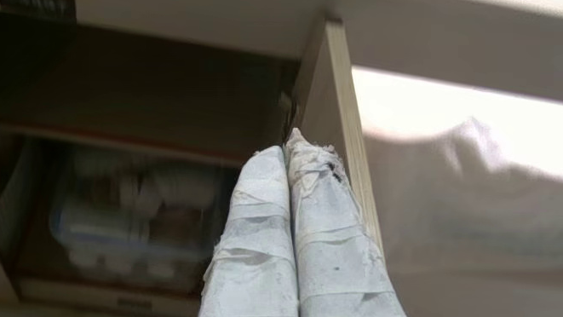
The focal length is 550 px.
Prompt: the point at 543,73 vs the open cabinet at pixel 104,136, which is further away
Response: Probably the open cabinet at pixel 104,136.

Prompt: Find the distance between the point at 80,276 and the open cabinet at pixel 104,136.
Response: 38.7 centimeters or so.

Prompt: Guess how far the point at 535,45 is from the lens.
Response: Around 48.8 centimeters.

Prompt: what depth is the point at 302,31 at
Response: Roughly 48.8 centimeters.

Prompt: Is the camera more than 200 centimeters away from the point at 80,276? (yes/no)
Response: no

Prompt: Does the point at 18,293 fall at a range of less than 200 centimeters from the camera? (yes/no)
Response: yes

